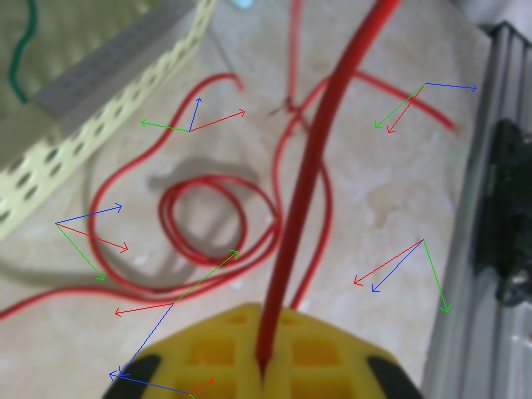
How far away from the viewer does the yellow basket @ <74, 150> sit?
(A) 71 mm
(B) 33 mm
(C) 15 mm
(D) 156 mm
(D) 156 mm
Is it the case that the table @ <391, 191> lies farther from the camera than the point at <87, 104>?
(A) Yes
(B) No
(A) Yes
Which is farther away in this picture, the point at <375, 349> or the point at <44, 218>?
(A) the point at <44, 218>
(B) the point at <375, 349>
(A) the point at <44, 218>
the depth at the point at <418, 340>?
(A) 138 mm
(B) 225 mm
(B) 225 mm
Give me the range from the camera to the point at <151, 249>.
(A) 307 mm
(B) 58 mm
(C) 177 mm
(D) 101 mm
(C) 177 mm
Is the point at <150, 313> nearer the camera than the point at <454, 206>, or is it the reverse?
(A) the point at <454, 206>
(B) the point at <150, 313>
(B) the point at <150, 313>
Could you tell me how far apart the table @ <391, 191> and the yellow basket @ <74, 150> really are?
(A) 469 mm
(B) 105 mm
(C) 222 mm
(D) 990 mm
(C) 222 mm
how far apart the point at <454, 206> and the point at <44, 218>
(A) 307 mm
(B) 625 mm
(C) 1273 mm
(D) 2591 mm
(A) 307 mm
